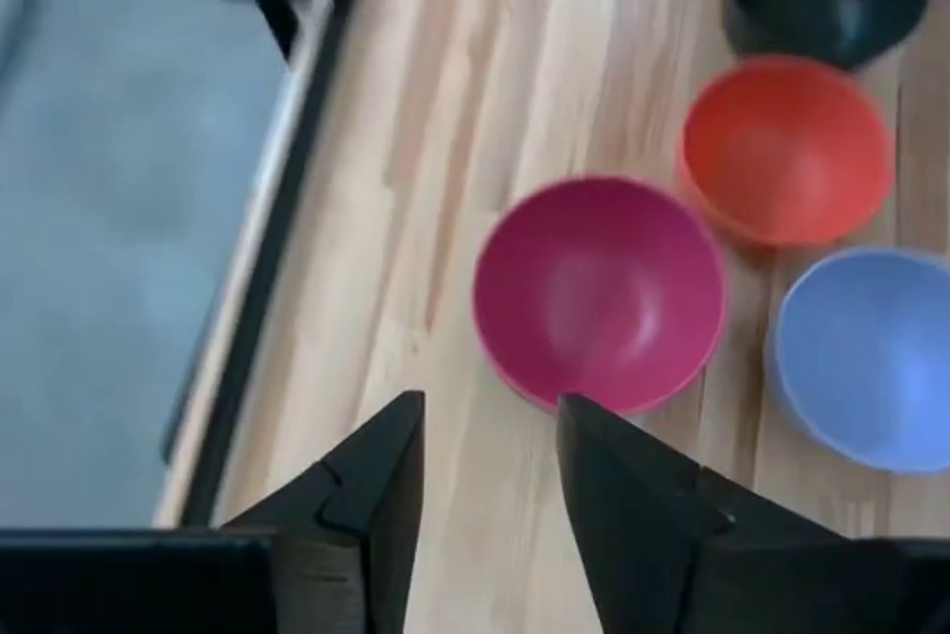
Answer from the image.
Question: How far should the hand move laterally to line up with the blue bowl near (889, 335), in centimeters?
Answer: 31.8 right

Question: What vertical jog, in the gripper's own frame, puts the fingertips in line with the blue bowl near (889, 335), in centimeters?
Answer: 9.8 down

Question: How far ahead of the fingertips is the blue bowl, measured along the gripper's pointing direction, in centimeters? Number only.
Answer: 29.8

